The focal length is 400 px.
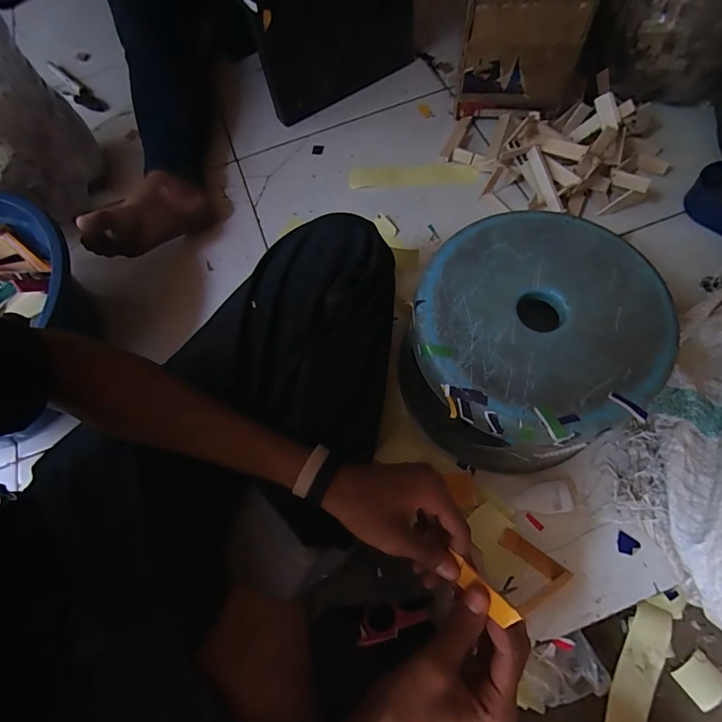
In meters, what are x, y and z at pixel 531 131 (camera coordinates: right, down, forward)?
(0.246, -0.330, 0.582)

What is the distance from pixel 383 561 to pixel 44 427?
461 mm

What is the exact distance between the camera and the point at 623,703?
47.0 cm

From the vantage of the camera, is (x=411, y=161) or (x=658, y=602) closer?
(x=658, y=602)

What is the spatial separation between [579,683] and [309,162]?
31.81 inches

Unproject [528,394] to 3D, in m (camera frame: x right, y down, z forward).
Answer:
(0.140, 0.028, 0.336)

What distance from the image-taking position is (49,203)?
0.622 m

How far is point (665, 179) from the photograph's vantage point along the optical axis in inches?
23.73

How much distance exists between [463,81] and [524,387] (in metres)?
0.521

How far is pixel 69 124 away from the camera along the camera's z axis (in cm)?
62.1

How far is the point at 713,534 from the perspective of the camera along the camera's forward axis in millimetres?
349

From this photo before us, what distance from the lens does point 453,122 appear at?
0.687 metres

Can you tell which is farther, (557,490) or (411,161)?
(411,161)

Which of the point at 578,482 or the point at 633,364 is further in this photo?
the point at 578,482

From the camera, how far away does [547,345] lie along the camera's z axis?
0.360 meters

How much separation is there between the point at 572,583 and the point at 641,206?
520 millimetres

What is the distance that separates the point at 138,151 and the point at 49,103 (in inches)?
5.30

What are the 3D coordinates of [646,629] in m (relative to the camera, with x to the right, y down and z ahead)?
(0.346, 0.327, 0.491)

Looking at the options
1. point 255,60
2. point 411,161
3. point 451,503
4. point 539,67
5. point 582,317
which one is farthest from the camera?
point 255,60

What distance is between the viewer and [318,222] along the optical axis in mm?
438

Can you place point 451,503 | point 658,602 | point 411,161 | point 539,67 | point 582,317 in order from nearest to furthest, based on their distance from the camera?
point 451,503 → point 582,317 → point 658,602 → point 539,67 → point 411,161

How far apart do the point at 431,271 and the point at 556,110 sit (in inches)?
17.99

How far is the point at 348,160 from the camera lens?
2.191 ft
